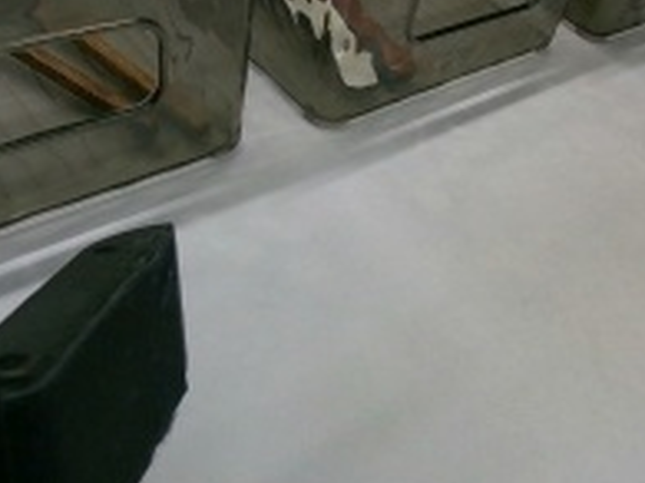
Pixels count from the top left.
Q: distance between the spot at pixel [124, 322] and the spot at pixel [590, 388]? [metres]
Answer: 0.171
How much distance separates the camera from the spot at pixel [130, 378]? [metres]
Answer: 0.084
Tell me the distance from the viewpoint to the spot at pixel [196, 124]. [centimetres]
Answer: 24.1
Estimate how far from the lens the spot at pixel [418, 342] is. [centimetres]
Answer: 21.6
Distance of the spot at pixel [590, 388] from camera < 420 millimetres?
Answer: Yes
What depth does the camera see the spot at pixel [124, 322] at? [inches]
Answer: 3.2
